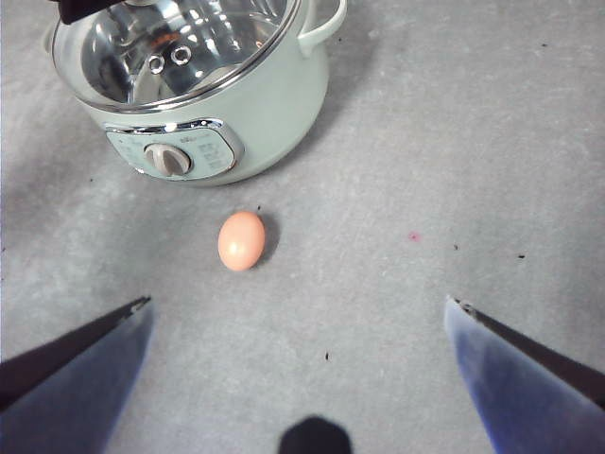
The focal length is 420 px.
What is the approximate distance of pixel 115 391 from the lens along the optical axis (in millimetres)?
103

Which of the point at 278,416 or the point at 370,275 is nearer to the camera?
the point at 278,416

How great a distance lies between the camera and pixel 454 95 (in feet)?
1.453

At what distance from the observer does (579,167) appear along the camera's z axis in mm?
382

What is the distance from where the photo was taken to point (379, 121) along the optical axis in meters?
0.449

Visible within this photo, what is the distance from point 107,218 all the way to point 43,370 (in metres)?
0.425

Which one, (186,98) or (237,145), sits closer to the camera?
(186,98)

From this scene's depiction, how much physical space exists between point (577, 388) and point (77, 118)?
0.604m

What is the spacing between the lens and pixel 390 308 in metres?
0.365

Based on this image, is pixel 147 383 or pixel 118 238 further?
pixel 118 238

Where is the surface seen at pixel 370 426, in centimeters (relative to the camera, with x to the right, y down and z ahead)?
(4.6, 15.5, 33.1)

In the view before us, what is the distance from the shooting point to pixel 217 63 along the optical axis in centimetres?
48.7

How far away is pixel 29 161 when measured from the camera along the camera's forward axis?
531mm

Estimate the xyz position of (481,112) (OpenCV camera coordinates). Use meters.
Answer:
(0.171, -0.114, 0.427)

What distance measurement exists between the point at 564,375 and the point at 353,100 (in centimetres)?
41.4

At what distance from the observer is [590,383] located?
8.6cm

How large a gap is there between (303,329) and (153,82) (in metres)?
0.318

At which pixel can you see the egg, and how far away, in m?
(241, 241), 0.385 m
